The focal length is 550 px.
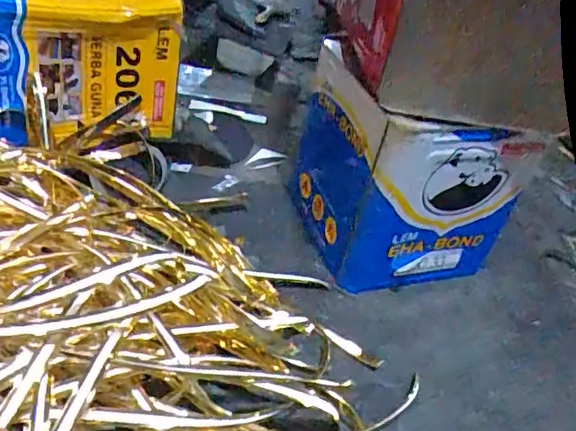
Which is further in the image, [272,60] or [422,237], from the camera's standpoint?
[272,60]

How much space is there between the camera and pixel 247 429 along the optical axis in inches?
20.66

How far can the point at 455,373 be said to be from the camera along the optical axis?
67.5 centimetres

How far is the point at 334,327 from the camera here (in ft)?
2.221

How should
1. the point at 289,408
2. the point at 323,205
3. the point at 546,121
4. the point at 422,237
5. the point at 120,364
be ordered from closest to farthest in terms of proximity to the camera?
the point at 120,364, the point at 289,408, the point at 546,121, the point at 422,237, the point at 323,205

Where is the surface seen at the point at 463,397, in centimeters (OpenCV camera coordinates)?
(20.8, 21.6, 65.2)

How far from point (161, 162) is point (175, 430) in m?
0.405

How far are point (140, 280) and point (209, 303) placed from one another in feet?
0.264

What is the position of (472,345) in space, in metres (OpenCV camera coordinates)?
(0.237, 0.167, 0.709)

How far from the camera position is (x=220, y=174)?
86.4cm

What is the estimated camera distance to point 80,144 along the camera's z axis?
0.812 meters

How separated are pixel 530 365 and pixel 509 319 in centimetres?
7.1

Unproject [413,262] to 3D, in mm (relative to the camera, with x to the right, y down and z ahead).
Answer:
(164, 62, 718)

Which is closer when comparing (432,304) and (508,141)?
(508,141)

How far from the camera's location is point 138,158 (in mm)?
778

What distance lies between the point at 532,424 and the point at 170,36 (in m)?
0.679

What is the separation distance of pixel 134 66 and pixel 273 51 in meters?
0.439

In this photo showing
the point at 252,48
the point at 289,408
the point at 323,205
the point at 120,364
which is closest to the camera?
the point at 120,364

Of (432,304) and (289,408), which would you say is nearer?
(289,408)

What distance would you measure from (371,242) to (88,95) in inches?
17.17

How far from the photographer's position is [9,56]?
66.7 centimetres

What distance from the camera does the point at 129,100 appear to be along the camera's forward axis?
792 mm

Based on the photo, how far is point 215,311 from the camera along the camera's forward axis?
0.613 m
